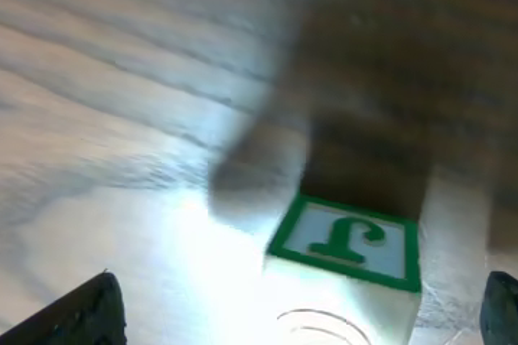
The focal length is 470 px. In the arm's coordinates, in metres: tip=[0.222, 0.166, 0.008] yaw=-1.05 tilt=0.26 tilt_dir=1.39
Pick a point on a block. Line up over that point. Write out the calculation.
Block: at (339, 277)
Going straight down, the gripper lands at: (294, 315)
Gap right in the image ≈ 0.009 m
Gap up in the image ≈ 0.012 m
Image right, in the arm's axes = (cos(yaw), sin(yaw)) = (cos(-1.05), sin(-1.05)) = (0.498, -0.867)
Image up, in the arm's axes = (-sin(yaw), cos(yaw)) = (0.867, 0.498)
Move = gap right × image right + gap up × image up = 0.009 × (0.498, -0.867) + 0.012 × (0.867, 0.498) = (0.015, -0.002) m
New position = tip + move = (0.222, 0.166) + (0.015, -0.002) = (0.237, 0.164) m
Distance to move = √(0.015² + (-0.002)²) = 0.015 m
Already lined up (within 0.02 m)? 0.015 < 0.02, so yes
